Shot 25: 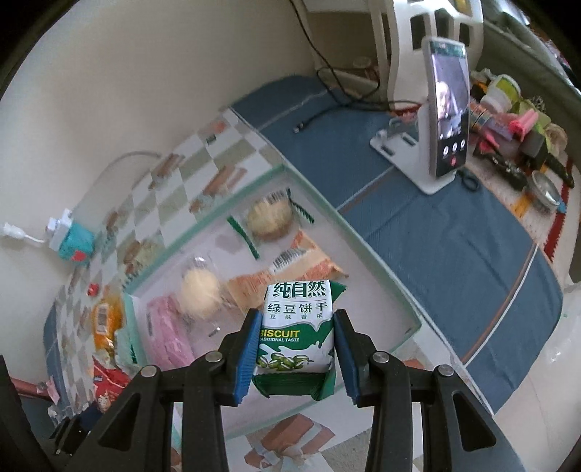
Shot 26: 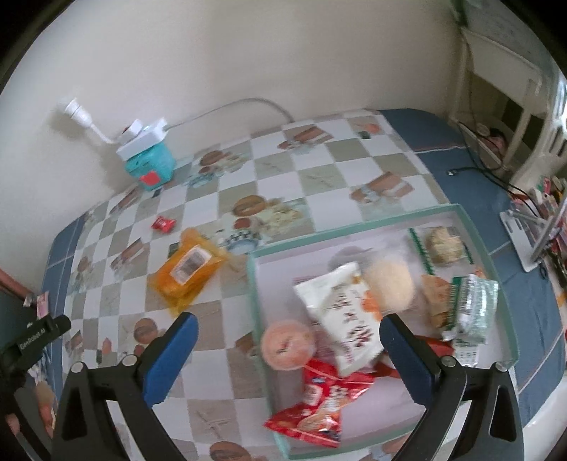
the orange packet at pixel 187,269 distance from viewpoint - 23.8 centimetres.
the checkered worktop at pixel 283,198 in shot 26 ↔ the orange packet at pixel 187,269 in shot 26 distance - 16.7 centimetres.
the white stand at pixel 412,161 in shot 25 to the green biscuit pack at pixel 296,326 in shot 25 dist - 25.3 centimetres.
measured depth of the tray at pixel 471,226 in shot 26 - 21.1 centimetres.
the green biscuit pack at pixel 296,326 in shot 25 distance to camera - 10.5 centimetres.
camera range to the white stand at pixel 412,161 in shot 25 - 23.8 centimetres.
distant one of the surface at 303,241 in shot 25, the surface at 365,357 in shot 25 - The surface at 303,241 in shot 25.
